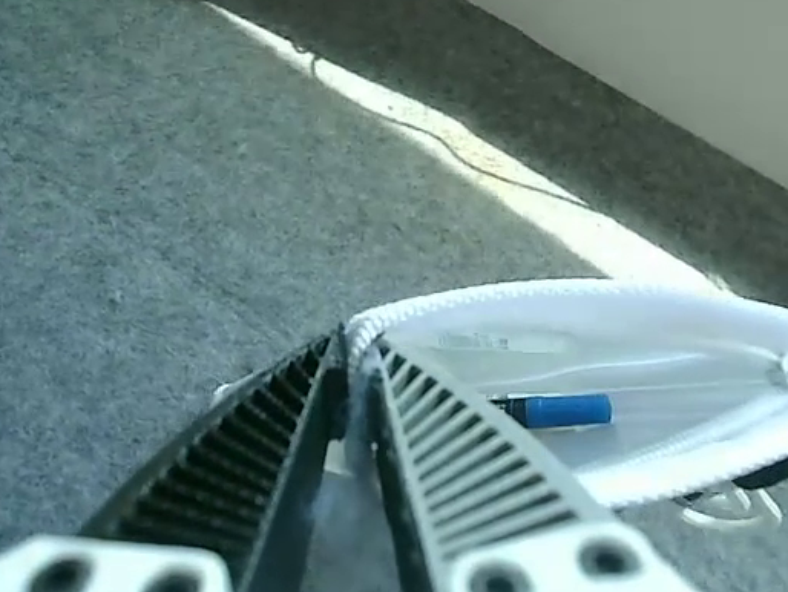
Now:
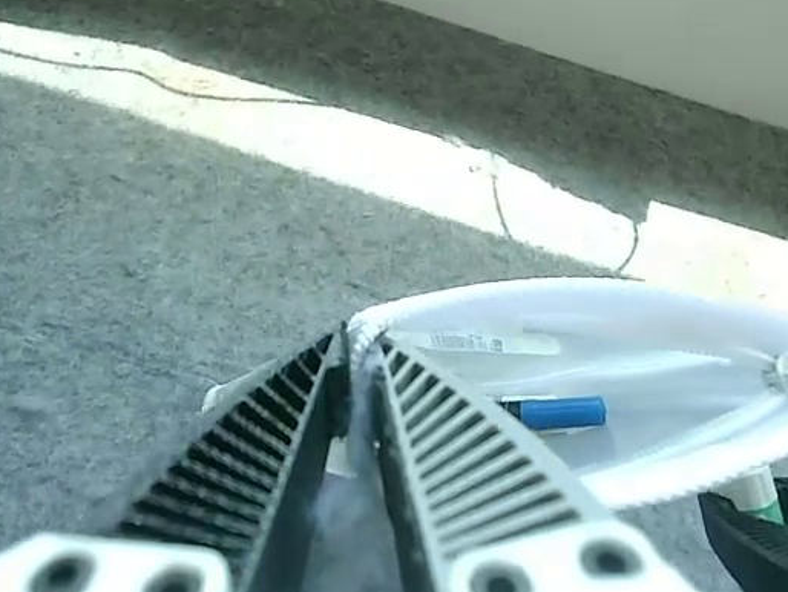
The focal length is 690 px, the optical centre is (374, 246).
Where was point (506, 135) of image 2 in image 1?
[775, 291]
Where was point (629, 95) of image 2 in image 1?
out of view
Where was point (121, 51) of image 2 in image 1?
[427, 114]
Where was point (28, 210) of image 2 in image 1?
[320, 235]
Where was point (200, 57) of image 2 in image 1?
[492, 136]
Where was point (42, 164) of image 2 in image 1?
[340, 198]
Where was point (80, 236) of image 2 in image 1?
[356, 271]
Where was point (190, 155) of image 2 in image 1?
[465, 225]
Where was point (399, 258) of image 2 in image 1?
hidden
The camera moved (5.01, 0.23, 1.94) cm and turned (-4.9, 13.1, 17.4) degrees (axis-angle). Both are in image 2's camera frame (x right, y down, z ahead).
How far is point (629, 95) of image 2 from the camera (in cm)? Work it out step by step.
Same point in image 1: out of view, so can't triangulate
Depth ~ 50.7 cm
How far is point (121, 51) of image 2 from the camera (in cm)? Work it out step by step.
Same point in image 1: (427, 114)
Lens distortion: small
Corrected for the turn = (427, 114) rotated by (4.9, -13.1, -17.4) degrees = (217, 64)
Disparity in x = 217 - 121 = 96 px
Pixels from centre = 217 - 374 = -157 px
Depth = (focal length * move right - pixels from centre * move ahead) / disparity = (690 * 5.01 - (-157) * 1.94) / 96 = (3456.9 - (-304.58)) / 96 = 3761.48 / 96 = 39.2 cm
